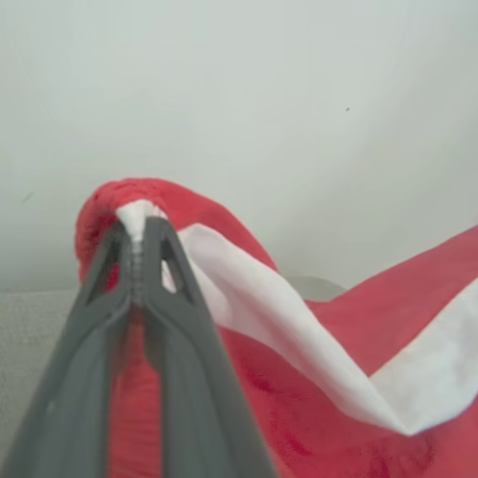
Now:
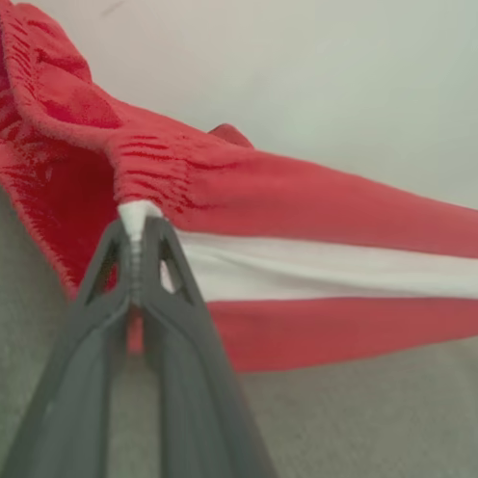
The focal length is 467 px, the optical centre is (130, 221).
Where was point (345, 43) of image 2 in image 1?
[204, 181]
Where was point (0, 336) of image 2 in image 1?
out of view
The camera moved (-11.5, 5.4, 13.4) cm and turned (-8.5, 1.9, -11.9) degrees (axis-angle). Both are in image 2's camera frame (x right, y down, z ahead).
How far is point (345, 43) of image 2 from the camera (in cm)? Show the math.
Match in image 1: (204, 181)
Lens distortion: small
Corrected for the turn = (204, 181) rotated by (8.5, -1.9, 11.9) degrees = (204, 126)
Parallax in x = 204 - 345 = -141 px
Pixels from centre = 204 - 130 = 74 px
Depth = (focal length * move right - pixels from centre * move ahead) / parallax = (467 * (-11.5) - 74 * 13.4) / (-141) = (-5370.5 - 991.6) / (-141) = -6362.1 / (-141) = 45.1 cm
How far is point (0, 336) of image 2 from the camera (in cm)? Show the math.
Match in image 1: out of view, so can't triangulate
Depth: about 12.5 cm
